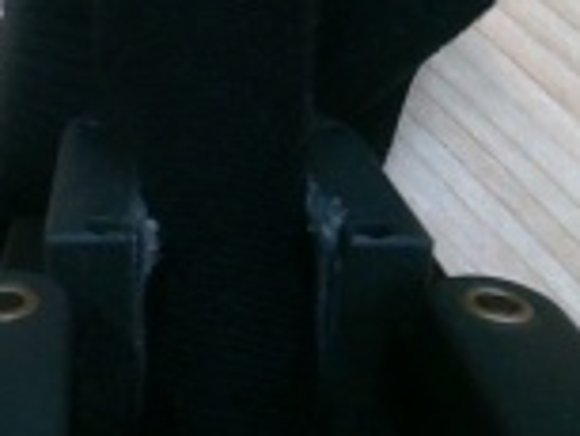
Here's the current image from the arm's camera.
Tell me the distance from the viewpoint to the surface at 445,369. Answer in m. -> 0.073
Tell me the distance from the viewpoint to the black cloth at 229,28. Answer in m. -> 0.084
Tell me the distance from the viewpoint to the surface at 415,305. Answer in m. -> 0.081
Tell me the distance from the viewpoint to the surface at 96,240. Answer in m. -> 0.074
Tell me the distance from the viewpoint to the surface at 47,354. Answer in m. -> 0.064
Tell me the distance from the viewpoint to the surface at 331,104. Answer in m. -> 0.104
